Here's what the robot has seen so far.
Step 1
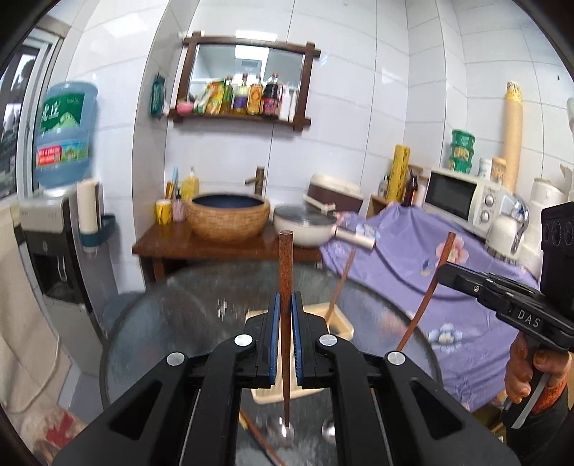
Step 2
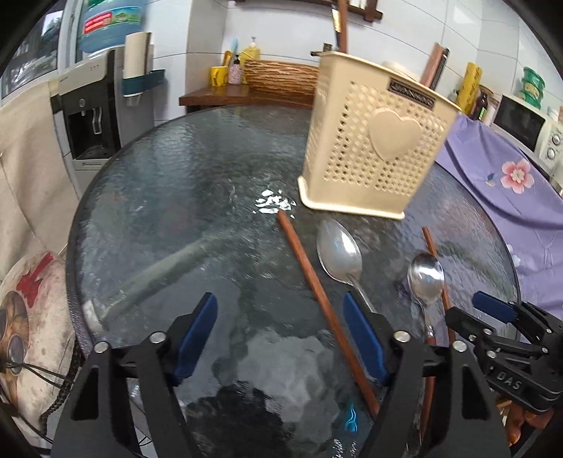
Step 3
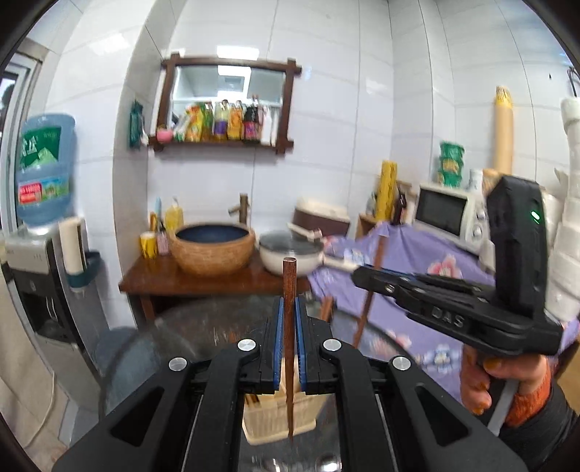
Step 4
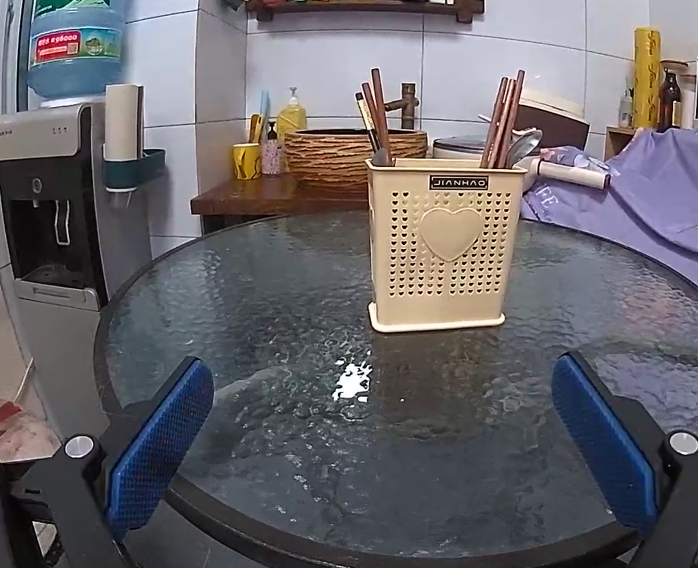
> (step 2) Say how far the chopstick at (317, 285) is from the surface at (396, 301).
7.5 cm
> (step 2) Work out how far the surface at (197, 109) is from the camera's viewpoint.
72.1 cm
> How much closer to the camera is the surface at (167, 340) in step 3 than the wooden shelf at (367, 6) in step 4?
62.5 cm
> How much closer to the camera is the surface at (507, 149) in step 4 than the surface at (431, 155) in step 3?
62.8 cm
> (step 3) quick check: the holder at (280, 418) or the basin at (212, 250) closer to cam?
the holder
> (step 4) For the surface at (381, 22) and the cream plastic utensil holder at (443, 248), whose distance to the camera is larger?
the surface at (381, 22)
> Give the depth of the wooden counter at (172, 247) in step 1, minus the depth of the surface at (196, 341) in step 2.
70.3 cm
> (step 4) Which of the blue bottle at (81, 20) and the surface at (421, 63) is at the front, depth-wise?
the blue bottle at (81, 20)
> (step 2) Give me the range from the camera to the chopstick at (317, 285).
15.4 cm
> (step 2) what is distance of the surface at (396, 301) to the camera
16.0 cm
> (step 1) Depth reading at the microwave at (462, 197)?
76.6 cm
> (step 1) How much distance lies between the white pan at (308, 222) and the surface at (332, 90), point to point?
85.6 cm
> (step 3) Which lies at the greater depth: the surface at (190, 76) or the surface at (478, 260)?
the surface at (190, 76)
